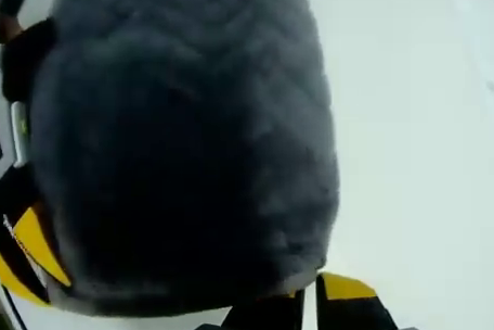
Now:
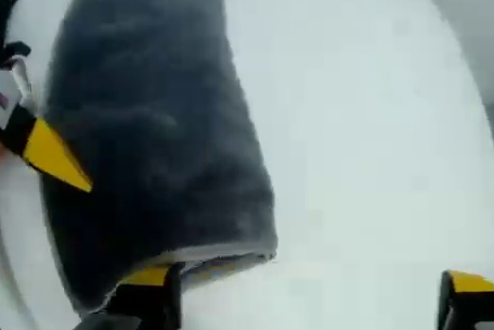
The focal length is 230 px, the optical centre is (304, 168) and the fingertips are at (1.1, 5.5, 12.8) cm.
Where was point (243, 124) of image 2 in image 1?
[312, 79]
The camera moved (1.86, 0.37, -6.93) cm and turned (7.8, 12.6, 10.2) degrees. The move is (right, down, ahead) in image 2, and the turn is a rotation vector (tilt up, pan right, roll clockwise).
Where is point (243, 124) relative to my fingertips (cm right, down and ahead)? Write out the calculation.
In image 1: (312, 79)
Lens distortion: too large to triangulate
Estimated depth ≈ 15.3 cm
Right of the camera ≈ -4.2 cm
Down from the camera ≈ -3.0 cm
From the fingertips = (right, down, depth) − fingertips = (-4.2, -3.0, 15.3) − (1.1, 5.5, 12.8) = (-5.3, -8.5, 2.5) cm
Is that point where the fingertips would close? no
